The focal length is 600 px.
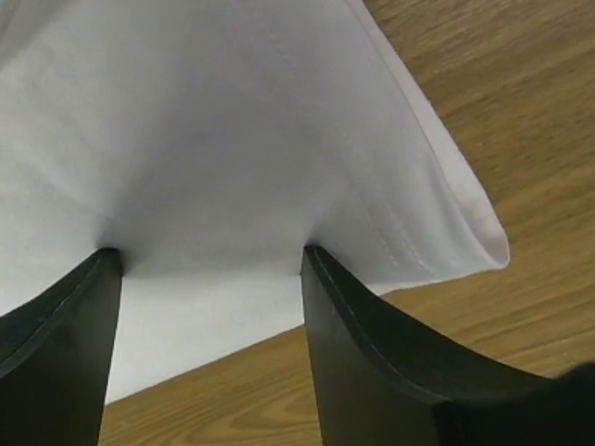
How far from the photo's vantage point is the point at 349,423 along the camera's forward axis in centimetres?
9.6

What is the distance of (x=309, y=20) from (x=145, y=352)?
11.2 cm

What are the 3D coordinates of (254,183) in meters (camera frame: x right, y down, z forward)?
(-0.010, -0.009, 0.132)

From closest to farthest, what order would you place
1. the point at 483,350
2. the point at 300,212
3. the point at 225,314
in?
the point at 300,212 < the point at 225,314 < the point at 483,350

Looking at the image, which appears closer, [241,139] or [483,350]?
[241,139]

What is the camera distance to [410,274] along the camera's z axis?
0.502ft

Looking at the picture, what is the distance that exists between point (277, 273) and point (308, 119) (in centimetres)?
4.8

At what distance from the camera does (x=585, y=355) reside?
191 millimetres

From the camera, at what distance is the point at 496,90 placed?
12.2 cm

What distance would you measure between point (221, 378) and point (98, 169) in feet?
0.295

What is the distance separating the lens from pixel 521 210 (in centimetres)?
14.6

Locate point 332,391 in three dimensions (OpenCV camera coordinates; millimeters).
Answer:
(6, 31, 112)

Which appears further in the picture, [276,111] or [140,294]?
[140,294]

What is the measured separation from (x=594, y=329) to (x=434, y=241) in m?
0.070

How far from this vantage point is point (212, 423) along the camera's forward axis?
208 millimetres

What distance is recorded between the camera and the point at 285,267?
0.152 meters

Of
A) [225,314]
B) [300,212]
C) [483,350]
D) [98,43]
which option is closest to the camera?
[98,43]

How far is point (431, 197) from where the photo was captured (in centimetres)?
13.6

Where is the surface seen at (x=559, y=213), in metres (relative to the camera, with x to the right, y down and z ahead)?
(0.061, -0.002, 0.148)

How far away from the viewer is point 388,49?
11.3 centimetres

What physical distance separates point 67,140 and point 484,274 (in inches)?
4.30

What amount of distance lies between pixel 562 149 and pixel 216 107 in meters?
0.075
